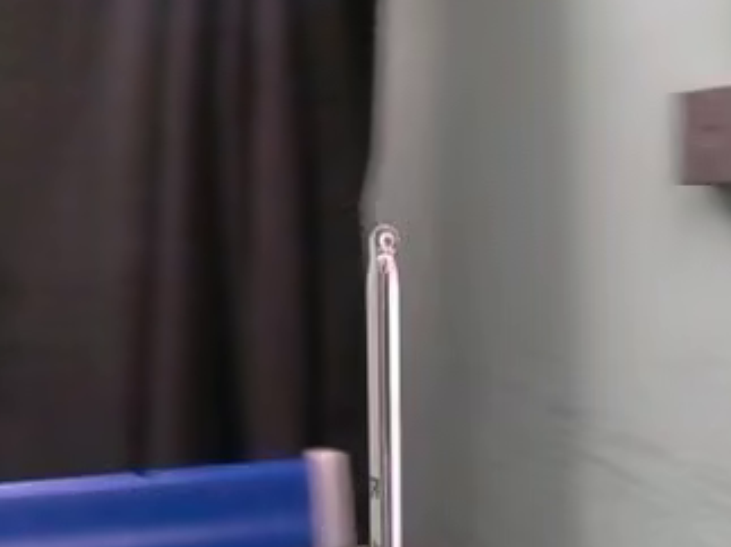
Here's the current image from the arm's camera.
the spot at (37, 435) depth (from camera)	127.8cm
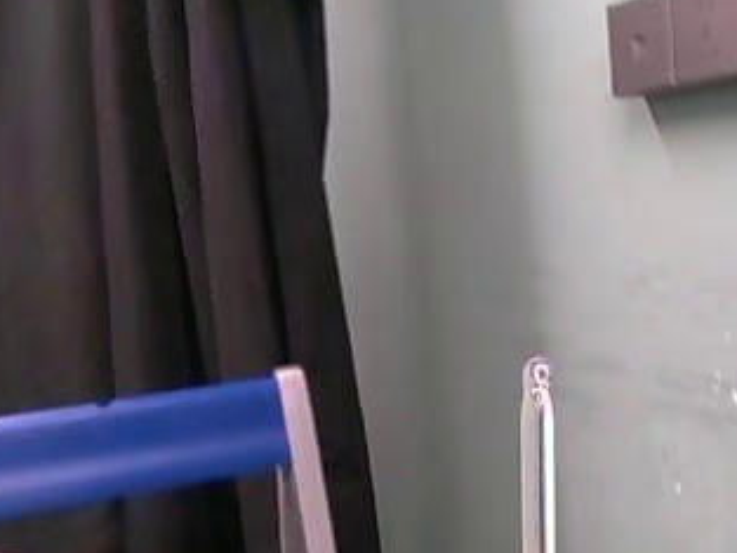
the spot at (69, 424) depth (from camera)	68.5cm
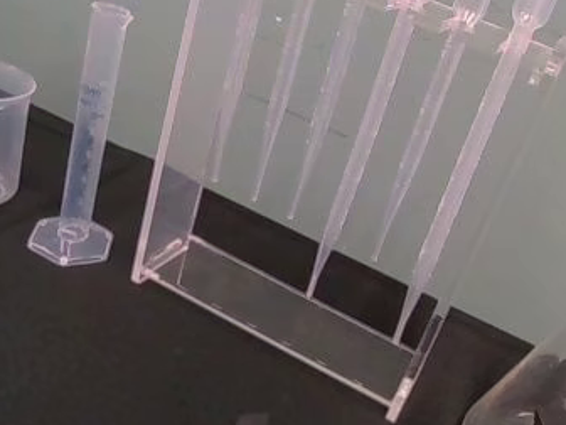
the spot at (44, 270) depth (from camera)	34.9cm
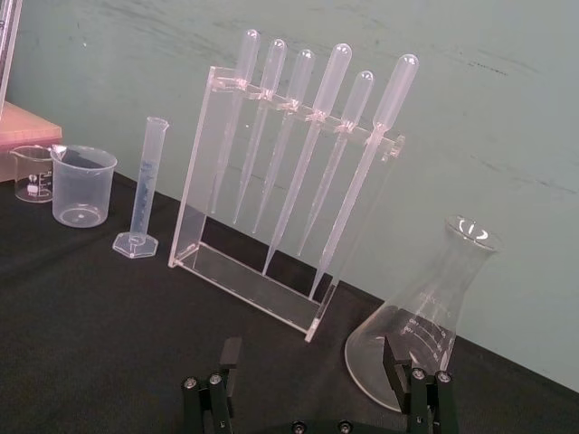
the spot at (180, 268) depth (from camera)	34.6cm
